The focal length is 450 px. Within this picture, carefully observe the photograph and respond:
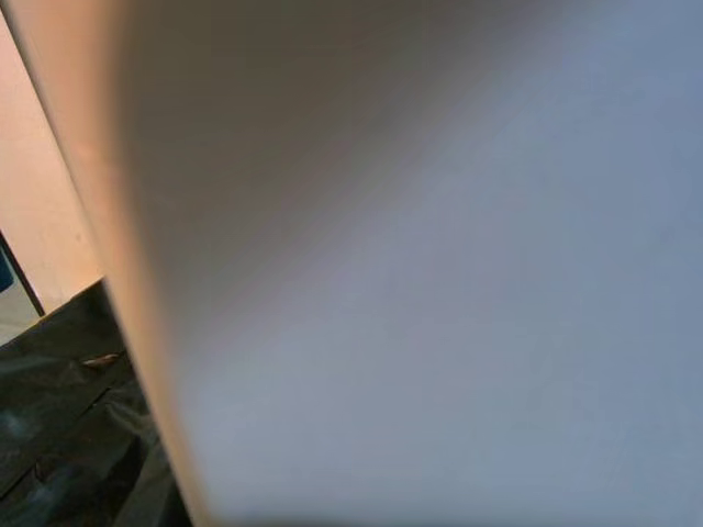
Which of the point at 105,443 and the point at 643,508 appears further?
the point at 105,443

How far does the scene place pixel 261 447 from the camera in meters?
0.058

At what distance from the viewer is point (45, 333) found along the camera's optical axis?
33.3cm

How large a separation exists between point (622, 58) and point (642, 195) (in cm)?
1.4

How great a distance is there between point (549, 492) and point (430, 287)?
1.21 inches

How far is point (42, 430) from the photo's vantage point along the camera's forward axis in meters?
0.254

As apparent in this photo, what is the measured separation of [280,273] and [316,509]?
0.109 ft

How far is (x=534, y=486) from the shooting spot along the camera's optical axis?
0.178 feet

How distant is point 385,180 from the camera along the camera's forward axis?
48mm

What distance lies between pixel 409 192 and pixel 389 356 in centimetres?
1.9

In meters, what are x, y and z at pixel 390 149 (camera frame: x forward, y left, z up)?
(0.048, -0.004, 0.011)

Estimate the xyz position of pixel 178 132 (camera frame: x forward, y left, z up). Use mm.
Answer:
(52, 20, 14)

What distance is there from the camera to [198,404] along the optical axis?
58 millimetres

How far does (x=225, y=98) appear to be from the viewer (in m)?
0.051

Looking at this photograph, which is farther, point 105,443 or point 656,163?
point 105,443

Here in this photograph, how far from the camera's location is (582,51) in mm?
44

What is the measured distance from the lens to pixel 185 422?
0.194 ft

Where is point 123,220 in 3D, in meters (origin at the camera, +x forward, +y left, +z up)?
(0.056, 0.029, 0.004)

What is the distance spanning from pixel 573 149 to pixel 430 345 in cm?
2.6

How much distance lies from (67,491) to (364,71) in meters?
0.260
